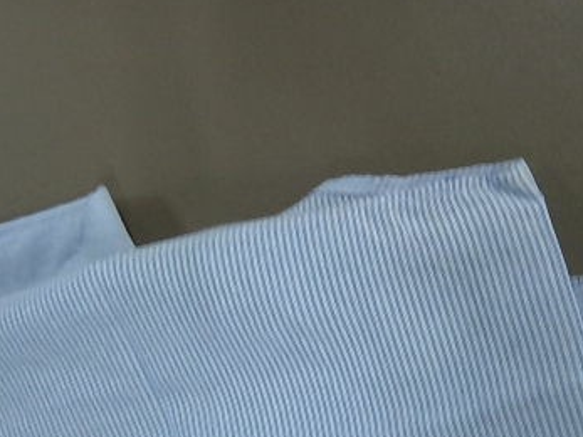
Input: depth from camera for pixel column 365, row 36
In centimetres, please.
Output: ~31.5 centimetres
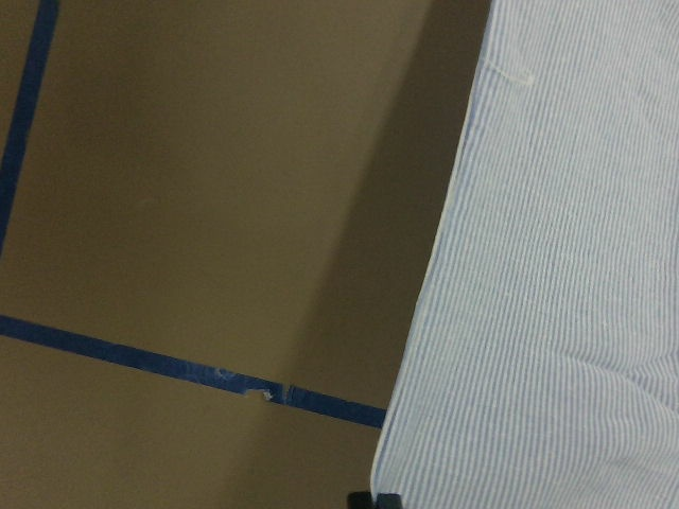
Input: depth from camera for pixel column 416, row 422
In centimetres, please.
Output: ~21.3 centimetres
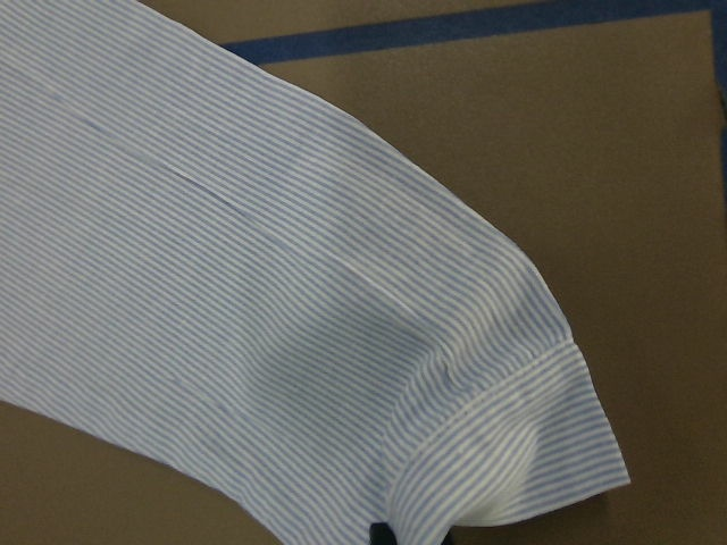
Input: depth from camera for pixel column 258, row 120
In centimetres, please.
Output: ~19.8 centimetres
